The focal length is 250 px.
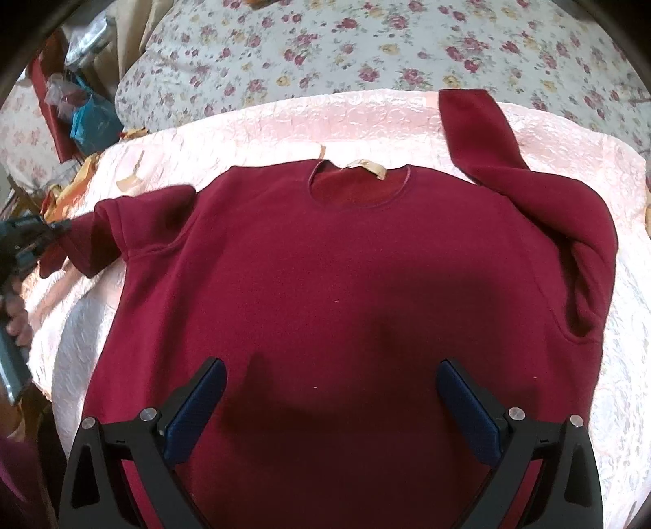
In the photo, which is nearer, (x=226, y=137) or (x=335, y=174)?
(x=335, y=174)

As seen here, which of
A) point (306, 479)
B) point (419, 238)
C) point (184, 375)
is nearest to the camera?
point (306, 479)

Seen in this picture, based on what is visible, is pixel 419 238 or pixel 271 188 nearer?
pixel 419 238

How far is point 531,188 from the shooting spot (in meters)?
0.152

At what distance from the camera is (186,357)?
141 mm

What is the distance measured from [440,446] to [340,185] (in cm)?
22.4

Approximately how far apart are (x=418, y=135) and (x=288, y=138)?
0.596 ft

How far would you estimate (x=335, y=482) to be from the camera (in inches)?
3.61

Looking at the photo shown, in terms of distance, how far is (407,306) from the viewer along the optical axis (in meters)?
0.138

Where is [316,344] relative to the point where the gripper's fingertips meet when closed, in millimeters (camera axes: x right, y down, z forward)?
(-7, -5, 5)

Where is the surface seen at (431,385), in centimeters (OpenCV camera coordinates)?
(5.1, 4.8, 11.0)

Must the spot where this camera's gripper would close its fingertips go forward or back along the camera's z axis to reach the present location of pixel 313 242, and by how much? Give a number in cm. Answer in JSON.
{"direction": "forward", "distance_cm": 5.2}

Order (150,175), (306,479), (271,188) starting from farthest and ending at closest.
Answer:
(150,175) > (271,188) > (306,479)

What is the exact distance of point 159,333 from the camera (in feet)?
0.479

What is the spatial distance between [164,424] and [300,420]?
68mm

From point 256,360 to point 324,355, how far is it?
0.039 metres

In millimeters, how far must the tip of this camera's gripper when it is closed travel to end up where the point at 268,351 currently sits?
35

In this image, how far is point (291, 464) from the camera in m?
0.100

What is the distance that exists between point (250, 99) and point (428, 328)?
1.420 ft

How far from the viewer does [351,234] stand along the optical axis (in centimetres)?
18.1

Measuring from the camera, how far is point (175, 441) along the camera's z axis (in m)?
0.061

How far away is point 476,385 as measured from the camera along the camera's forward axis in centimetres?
8.3

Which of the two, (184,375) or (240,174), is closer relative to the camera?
(184,375)

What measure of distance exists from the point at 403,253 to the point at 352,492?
0.145m

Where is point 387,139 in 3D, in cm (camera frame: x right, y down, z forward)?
(7.8, -19.3, 27.9)

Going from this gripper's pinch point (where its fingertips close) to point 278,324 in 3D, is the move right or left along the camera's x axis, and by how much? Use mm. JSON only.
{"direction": "left", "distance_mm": 31}

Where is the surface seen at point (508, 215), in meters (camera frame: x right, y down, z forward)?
(0.154, -0.061, 0.166)
